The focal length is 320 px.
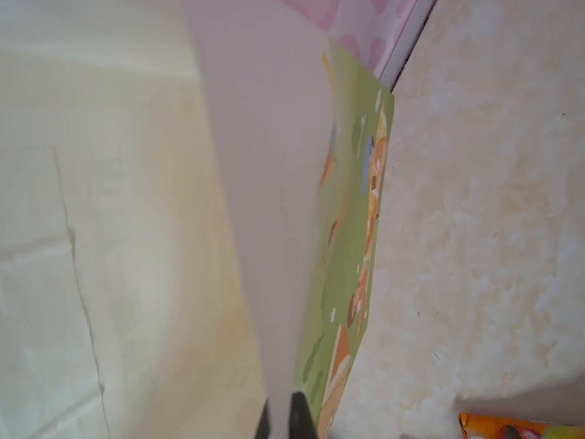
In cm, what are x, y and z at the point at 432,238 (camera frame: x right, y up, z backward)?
(15.9, -2.1, -36.6)

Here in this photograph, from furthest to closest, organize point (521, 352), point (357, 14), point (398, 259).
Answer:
point (398, 259), point (357, 14), point (521, 352)

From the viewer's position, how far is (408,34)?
15.05 inches

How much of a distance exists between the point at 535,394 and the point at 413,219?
19.4cm

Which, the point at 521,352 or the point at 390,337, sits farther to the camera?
the point at 390,337

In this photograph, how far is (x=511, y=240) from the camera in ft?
1.03

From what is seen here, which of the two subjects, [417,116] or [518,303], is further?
[417,116]

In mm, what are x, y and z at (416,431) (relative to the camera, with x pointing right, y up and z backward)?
(152, -244, -388)

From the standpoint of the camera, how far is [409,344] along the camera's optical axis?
391 millimetres

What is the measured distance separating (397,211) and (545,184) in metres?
0.14

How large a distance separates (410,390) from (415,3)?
1.410 feet

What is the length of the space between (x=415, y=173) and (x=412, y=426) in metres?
0.29

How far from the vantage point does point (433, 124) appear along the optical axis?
1.183ft

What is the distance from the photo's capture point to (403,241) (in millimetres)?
390

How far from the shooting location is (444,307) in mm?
360

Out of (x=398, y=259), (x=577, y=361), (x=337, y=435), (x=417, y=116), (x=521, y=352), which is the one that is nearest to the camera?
(x=577, y=361)

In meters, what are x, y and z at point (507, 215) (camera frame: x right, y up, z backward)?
(0.208, 0.003, -0.314)

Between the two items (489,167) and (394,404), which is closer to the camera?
(489,167)

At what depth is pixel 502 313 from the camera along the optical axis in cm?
32.1

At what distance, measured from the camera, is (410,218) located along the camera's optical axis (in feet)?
1.26

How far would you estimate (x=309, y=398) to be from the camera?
114 mm

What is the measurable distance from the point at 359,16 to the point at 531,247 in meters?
0.28

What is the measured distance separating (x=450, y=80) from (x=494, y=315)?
232 mm
